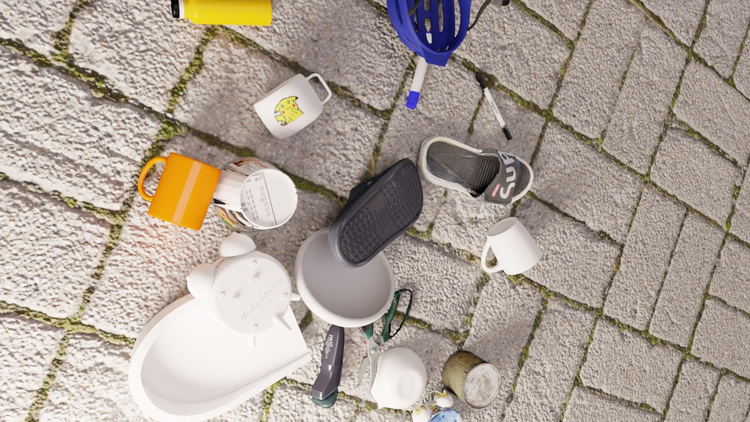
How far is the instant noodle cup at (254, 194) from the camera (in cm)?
82.0
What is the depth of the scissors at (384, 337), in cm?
97.7
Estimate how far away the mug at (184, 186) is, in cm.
79.6
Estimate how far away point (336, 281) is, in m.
0.866
